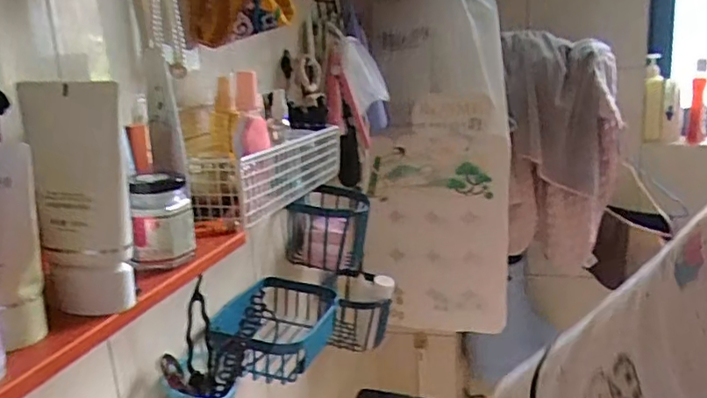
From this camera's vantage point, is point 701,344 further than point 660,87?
No

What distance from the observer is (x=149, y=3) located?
61.5cm

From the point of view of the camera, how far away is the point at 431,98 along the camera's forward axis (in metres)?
1.144

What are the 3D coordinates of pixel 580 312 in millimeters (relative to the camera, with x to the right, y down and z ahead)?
(644, 323, 1689)

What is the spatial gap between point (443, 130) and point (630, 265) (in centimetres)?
57.0

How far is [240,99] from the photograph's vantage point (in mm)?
710

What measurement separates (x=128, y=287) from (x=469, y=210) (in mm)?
863

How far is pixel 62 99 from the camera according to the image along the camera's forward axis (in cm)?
36.5

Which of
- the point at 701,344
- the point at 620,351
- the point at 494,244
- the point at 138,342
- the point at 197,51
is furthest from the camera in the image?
the point at 494,244

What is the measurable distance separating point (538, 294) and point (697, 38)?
2.498ft

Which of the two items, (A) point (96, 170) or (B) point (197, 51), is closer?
(A) point (96, 170)

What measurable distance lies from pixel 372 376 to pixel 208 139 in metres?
0.913

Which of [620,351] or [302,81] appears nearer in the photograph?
[620,351]

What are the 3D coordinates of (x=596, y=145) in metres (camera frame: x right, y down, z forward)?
(0.485, -0.108, 1.185)

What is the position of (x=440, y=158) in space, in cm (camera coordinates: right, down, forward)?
(17.8, -8.3, 120.9)

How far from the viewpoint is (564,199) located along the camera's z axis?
125.9 centimetres

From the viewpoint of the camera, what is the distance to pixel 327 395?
138.7 centimetres

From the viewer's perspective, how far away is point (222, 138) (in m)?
0.715

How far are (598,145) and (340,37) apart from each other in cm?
56.1

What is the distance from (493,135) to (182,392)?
734mm

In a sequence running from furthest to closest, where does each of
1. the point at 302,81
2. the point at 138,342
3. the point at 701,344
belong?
the point at 302,81 → the point at 138,342 → the point at 701,344

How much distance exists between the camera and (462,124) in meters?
1.137

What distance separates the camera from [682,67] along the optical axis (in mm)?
1433
